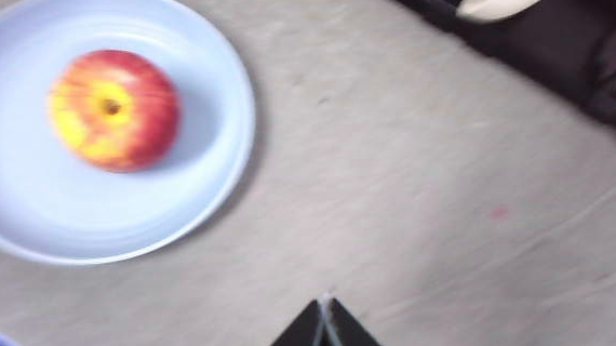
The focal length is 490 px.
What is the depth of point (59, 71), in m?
0.35
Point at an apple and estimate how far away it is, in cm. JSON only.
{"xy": [112, 103], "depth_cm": 28.8}
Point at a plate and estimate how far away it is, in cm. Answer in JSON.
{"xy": [48, 208], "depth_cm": 31.7}
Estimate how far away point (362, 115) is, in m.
0.37
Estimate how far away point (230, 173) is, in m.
0.34
